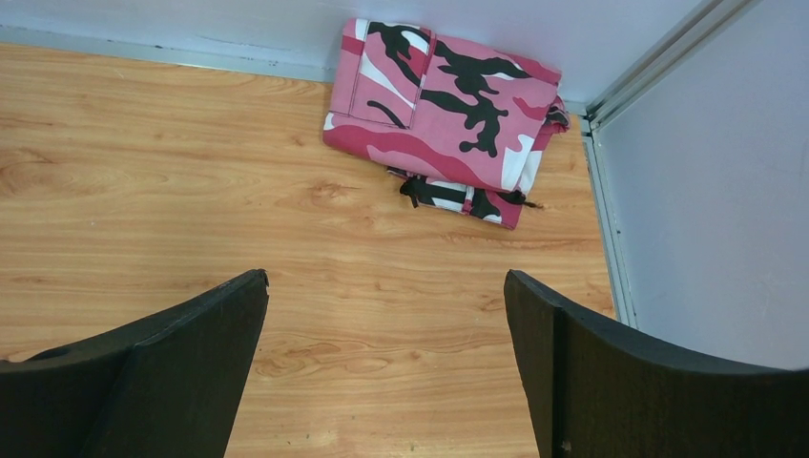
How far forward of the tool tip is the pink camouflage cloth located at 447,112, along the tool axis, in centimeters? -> 31.1 cm
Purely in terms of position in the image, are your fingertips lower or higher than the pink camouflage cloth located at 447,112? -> lower
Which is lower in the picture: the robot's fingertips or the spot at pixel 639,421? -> the spot at pixel 639,421
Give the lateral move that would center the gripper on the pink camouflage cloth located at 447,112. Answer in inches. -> right by 2.3 in
